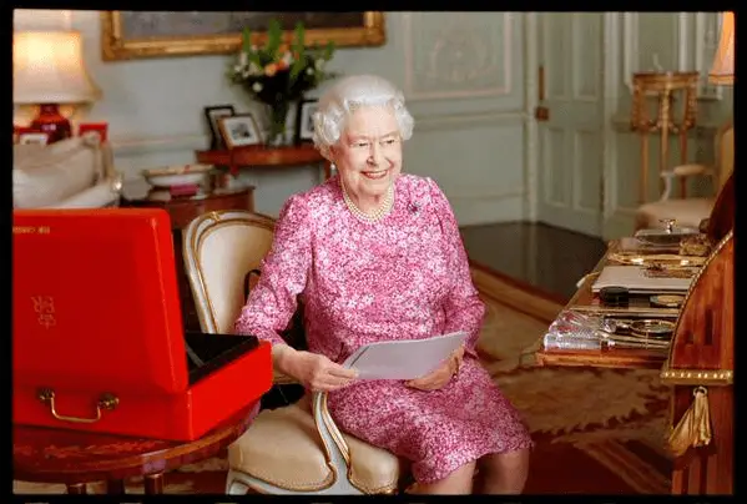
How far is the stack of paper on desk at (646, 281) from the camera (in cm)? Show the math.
Endpoints: (596, 279), (692, 280)
Real span: about 21.2 cm
Apparent span = sqrt((692 - 596)^2 + (280 - 279)^2) = 96 px
Focal length: about 1050 px
Distance = focal length * real span / apparent span = 1050 * 21.2 / 96 = 231.9 cm
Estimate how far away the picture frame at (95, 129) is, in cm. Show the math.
Endpoints: (78, 132), (108, 132)
Real span: about 20.0 cm
Apparent span = 108 - 78 = 30 px
Distance = focal length * real span / apparent span = 1050 * 20.0 / 30 = 700.0 cm
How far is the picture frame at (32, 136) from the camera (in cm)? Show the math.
Endpoints: (17, 135), (49, 136)
Real span: about 19.1 cm
Apparent span = sqrt((49 - 17)^2 + (136 - 135)^2) = 32 px
Distance = focal length * real span / apparent span = 1050 * 19.1 / 32 = 626.7 cm
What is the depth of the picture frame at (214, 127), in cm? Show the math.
Endpoints: (219, 105), (219, 148)
Real span: about 30.8 cm
Apparent span = 148 - 105 = 43 px
Distance = focal length * real span / apparent span = 1050 * 30.8 / 43 = 752.1 cm
